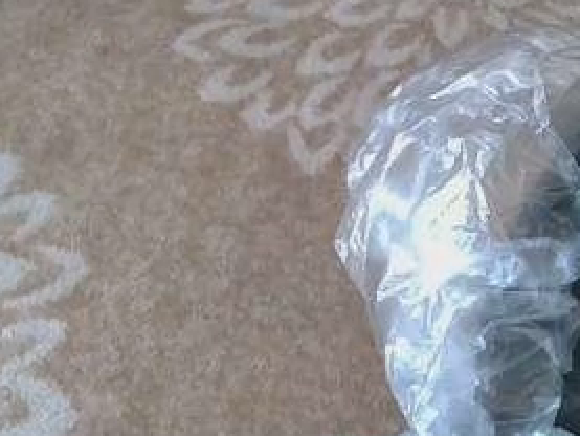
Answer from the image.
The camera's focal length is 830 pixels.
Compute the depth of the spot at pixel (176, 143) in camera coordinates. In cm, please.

59.6 centimeters.

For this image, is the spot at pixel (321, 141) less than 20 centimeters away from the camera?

No.

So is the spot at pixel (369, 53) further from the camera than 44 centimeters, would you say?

Yes.

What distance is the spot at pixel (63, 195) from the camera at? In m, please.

0.578 meters.

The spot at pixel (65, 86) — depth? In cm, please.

63.1 centimeters.

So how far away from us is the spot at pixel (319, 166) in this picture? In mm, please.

576 millimeters.

